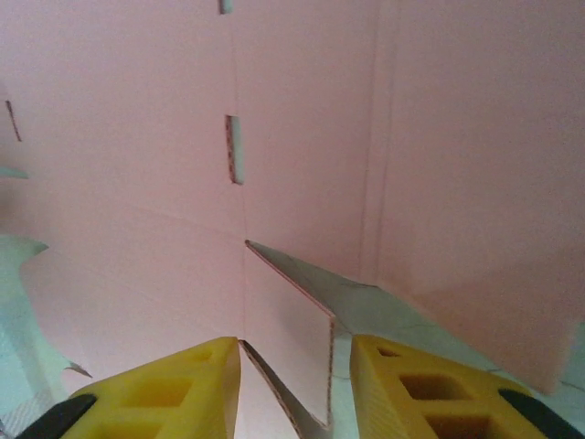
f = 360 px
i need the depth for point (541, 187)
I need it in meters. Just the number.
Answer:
0.067
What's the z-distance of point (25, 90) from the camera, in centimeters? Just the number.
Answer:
16.5
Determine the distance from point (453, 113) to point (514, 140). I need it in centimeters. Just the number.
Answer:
1.2
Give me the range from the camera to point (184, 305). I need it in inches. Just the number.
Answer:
5.9
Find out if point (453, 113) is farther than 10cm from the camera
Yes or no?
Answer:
no
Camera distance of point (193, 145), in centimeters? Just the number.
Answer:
11.5
